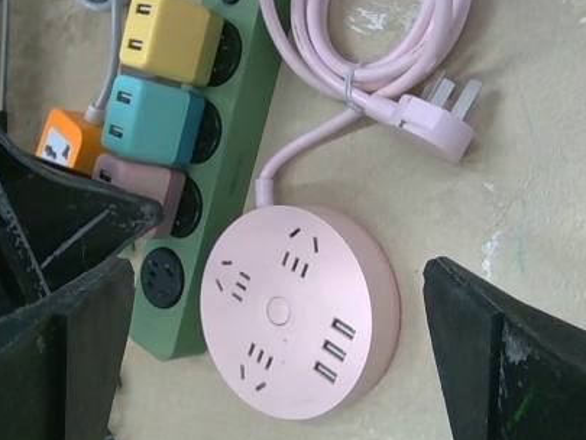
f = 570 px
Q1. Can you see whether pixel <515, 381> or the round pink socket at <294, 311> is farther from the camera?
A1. The round pink socket at <294, 311> is further away.

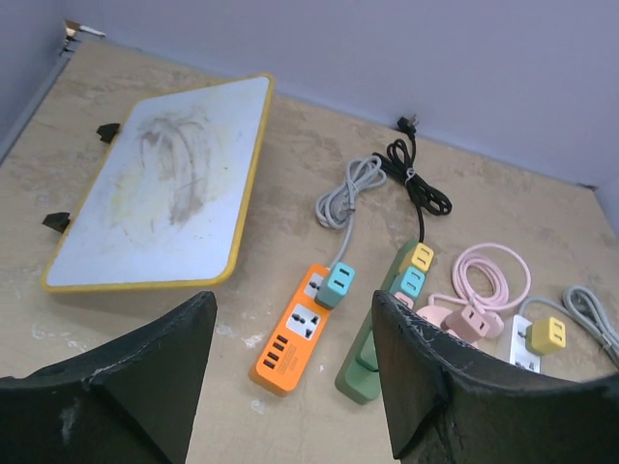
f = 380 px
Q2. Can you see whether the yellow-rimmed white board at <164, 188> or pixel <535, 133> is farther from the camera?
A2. Pixel <535, 133> is further away.

